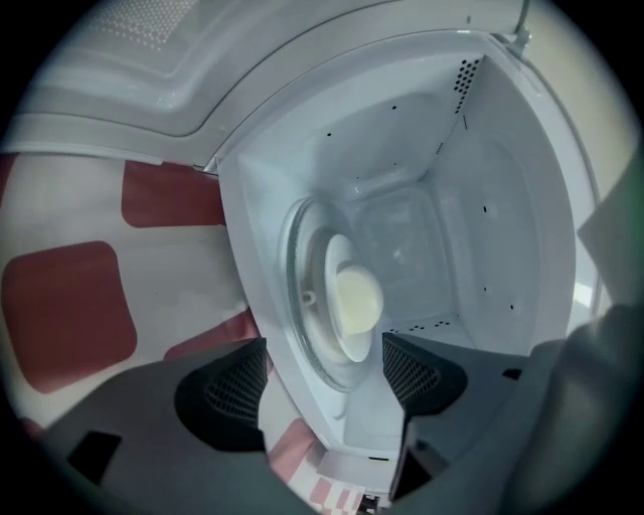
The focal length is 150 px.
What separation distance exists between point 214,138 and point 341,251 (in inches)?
6.25

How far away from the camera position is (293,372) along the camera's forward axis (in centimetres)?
9.8

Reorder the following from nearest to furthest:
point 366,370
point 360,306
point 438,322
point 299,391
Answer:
1. point 299,391
2. point 360,306
3. point 366,370
4. point 438,322

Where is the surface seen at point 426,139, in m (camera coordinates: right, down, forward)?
(0.118, -0.140, 0.127)

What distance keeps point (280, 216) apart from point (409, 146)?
0.608ft

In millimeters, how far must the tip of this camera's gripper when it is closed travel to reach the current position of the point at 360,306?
53

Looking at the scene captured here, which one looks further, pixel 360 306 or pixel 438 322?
pixel 438 322

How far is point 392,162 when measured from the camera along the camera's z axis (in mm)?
196

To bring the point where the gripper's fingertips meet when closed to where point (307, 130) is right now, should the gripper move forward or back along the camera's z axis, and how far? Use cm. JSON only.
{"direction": "back", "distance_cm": 2.4}

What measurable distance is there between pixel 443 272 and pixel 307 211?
0.287 metres

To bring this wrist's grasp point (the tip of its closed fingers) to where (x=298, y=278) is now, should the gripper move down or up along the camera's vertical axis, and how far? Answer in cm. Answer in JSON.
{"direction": "up", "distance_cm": 4.0}

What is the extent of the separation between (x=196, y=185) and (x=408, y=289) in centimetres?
36.8

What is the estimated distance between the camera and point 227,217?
0.097 meters

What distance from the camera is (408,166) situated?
0.205m

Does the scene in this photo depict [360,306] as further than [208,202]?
Yes

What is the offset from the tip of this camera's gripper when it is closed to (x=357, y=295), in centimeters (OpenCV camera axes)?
(2.8, -1.7, 4.4)

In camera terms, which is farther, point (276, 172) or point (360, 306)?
point (360, 306)

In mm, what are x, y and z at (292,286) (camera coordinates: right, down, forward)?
(-22, 18, 105)

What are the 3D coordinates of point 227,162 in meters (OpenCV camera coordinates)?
(-0.070, -0.073, 0.090)

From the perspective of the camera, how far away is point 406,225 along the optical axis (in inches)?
10.97

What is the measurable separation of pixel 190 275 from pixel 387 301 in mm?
334

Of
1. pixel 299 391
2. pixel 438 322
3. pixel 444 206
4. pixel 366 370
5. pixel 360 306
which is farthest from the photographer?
pixel 438 322

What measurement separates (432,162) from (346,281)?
21.6cm

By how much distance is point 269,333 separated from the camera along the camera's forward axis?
9.8cm

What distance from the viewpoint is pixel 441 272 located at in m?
0.260

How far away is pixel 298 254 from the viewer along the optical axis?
0.121m

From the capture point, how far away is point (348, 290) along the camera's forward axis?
155 millimetres
